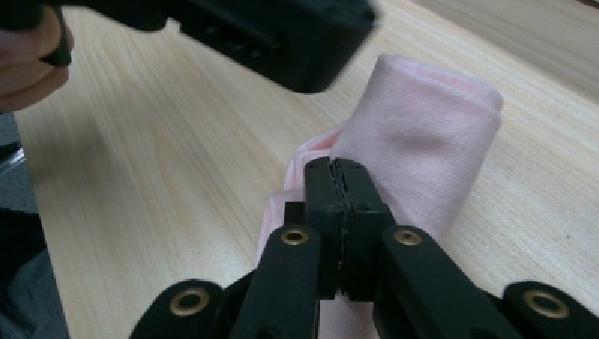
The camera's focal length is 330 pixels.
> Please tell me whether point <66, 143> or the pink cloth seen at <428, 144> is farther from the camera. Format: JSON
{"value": "point <66, 143>"}
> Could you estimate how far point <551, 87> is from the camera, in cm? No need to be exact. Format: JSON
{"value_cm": 13}
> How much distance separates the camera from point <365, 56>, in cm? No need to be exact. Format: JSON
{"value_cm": 16}
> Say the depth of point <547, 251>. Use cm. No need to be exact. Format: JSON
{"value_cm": 10}
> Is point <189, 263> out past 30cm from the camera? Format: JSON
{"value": false}
